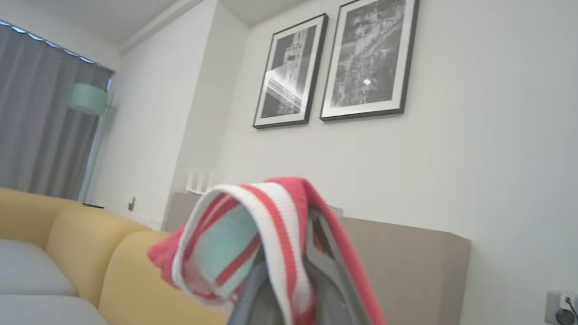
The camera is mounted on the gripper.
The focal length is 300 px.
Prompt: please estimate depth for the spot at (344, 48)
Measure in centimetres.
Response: 148.6 cm

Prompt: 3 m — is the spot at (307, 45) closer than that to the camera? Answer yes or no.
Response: Yes

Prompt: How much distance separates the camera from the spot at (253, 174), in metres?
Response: 1.606 m

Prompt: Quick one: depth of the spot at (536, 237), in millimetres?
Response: 801 mm

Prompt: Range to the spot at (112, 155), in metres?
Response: 2.179 m

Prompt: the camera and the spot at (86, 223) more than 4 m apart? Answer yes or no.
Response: No

